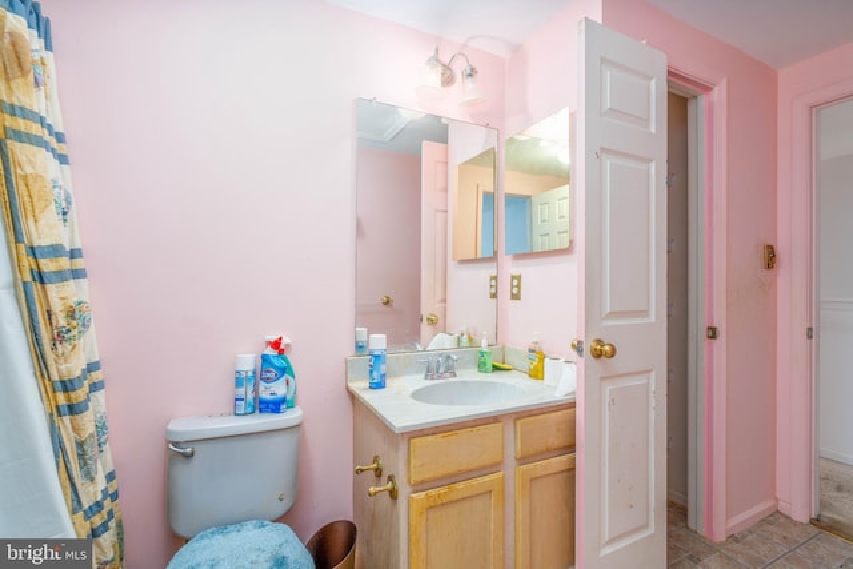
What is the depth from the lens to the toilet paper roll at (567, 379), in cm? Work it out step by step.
Edge pixels: (571, 361), (562, 397)
True size parallel to the image plane ≈ 13.4 cm
Size in pixels = √((571 − 562)² + (397 − 361)²) = 37 px
Focal length ≈ 380 px
Distance from the camera = focal length × true size ÷ size in pixels = 380 × 13.4 ÷ 37 = 137.6 cm
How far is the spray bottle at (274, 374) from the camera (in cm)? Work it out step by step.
Edge pixels: (277, 335), (276, 413)
True size parallel to the image plane ≈ 27.5 cm
Size in pixels = √((277 − 276)² + (413 − 335)²) = 78 px
Distance from the camera = focal length × true size ÷ size in pixels = 380 × 27.5 ÷ 78 = 134.0 cm
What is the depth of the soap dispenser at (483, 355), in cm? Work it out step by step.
Edge pixels: (485, 332), (485, 373)
True size parallel to the image plane ≈ 18.8 cm
Size in pixels = 373 − 332 = 41 px
Distance from the camera = focal length × true size ÷ size in pixels = 380 × 18.8 ÷ 41 = 174.2 cm
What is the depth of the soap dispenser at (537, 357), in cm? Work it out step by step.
Edge pixels: (536, 339), (536, 380)
True size parallel to the image plane ≈ 17.4 cm
Size in pixels = 380 − 339 = 41 px
Distance from the camera = focal length × true size ÷ size in pixels = 380 × 17.4 ÷ 41 = 161.3 cm
